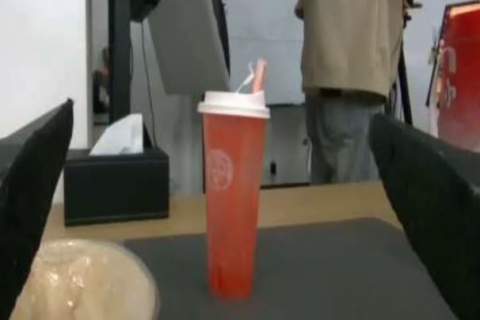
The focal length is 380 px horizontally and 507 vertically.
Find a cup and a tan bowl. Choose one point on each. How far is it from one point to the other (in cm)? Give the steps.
Cup: pixel (234, 196), depth ≈ 45.3 cm
Tan bowl: pixel (81, 314), depth ≈ 38.4 cm
Gap in the image plane ≈ 18.1 cm
Depth gap = 45.3 - 38.4 = 6.9 cm
Distance = sqrt(gap in the image plane^2 + depth gap^2) = sqrt(18.1^2 + 6.9^2) = 19.4 cm
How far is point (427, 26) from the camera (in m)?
3.114
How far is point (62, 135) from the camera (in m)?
0.121
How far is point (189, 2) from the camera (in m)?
1.824
